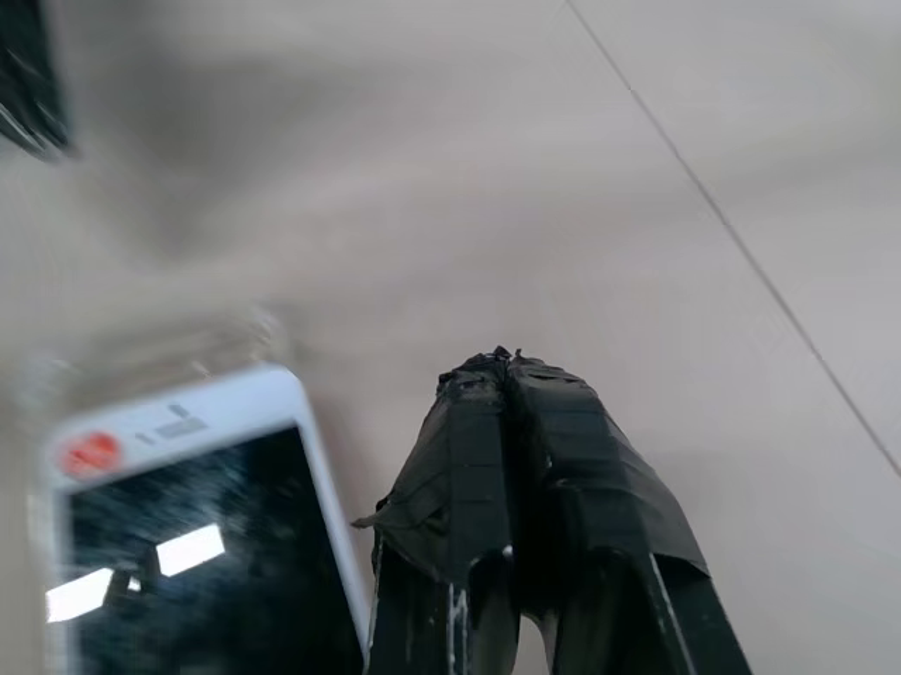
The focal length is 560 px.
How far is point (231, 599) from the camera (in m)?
0.106
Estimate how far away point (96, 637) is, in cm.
10.1
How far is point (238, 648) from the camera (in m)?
0.102
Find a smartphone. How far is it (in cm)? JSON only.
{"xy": [199, 521], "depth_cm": 11.2}
